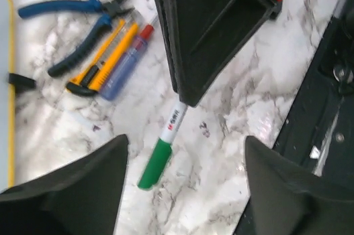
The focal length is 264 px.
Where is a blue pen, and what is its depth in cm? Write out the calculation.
Pixel: (129, 58)
Opposite edges: (104, 99), (152, 26)
Size in pixels = √((152 - 104)² + (99 - 26)²) = 87 px
Physical size ≈ 11.9 cm
Distance from the camera = focal length · physical size / size in pixels = 264 · 11.9 / 87 = 36.1 cm
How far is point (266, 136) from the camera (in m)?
0.35
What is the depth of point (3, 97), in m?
0.30
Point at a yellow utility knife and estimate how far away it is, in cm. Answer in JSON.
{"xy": [105, 55], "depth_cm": 34.6}
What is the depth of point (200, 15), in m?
0.16
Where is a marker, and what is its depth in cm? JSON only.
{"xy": [164, 145], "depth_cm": 19.0}
